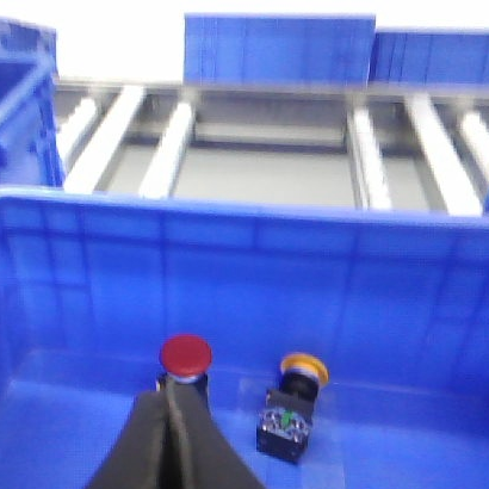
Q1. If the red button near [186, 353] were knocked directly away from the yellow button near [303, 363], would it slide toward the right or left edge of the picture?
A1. left

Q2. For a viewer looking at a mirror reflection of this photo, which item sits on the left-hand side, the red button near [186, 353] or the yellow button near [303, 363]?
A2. the yellow button

